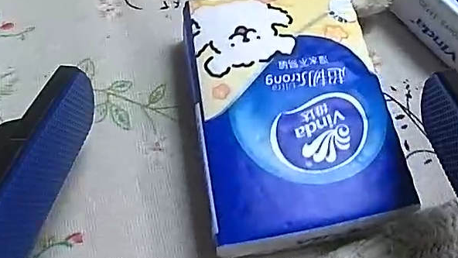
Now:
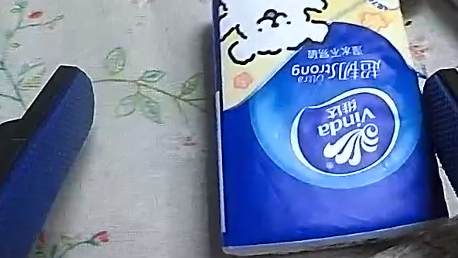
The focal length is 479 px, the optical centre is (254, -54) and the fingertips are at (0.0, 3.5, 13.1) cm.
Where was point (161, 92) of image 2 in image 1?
[129, 101]
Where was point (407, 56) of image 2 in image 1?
[368, 64]
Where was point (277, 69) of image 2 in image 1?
[252, 79]
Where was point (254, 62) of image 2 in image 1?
[230, 74]
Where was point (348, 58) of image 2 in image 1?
[316, 67]
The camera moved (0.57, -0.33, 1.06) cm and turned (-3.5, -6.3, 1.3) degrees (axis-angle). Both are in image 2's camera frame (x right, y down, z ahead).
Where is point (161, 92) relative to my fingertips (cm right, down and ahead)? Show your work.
In image 1: (129, 101)
Lens distortion: too large to triangulate
Depth by eye: about 13.6 cm
Right of the camera: about -2.7 cm
Down from the camera: about 4.3 cm
Offset = (right, down, depth) - fingertips = (-2.7, 4.3, 13.6) - (0.0, 3.5, 13.1) = (-2.7, 0.8, 0.5) cm
Would closing now pinch that exact spot? maybe
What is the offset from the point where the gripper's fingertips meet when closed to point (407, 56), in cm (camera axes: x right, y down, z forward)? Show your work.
In image 1: (368, 64)
Lens distortion: large, but it has little effect on this depth
Corrected for the turn = (368, 64) rotated by (3.5, 6.3, -1.3) degrees = (426, 33)
Shift in y = 33 - 56 = -23 px
Pixels from centre = 33 - (-54) = 87 px
Depth = (focal length * move down - pixels from centre * move ahead) / shift = (479 * (-0.33) - 87 * 1.06) / (-23) = (-158.07 - 92.22) / (-23) = -250.29 / (-23) = 10.9 cm
Right of the camera: about 3.7 cm
Down from the camera: about 2.6 cm
Offset = (right, down, depth) - fingertips = (3.7, 2.6, 10.9) - (0.0, 3.5, 13.1) = (3.7, -0.9, -2.2) cm
Would closing now pinch that exact spot? maybe
